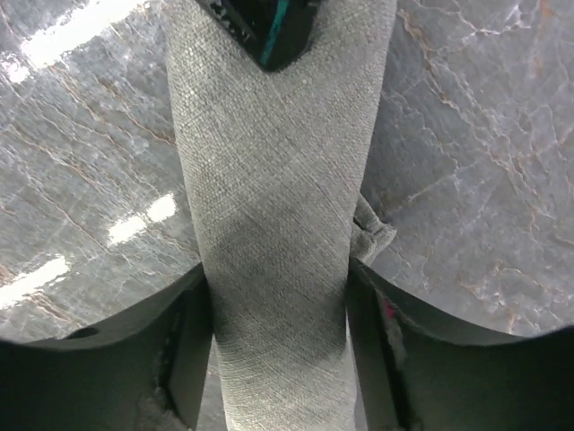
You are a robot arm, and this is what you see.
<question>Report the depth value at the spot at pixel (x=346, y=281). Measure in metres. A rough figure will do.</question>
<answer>Looks like 0.13 metres.</answer>
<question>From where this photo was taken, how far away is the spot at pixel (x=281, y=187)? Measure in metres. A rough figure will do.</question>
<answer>I'd estimate 0.10 metres.</answer>
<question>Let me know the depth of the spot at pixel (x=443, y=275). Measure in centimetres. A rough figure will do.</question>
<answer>17 centimetres from the camera.</answer>
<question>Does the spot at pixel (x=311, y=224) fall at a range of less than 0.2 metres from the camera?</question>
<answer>Yep.</answer>
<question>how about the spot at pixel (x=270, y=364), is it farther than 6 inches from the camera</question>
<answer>Nope.</answer>
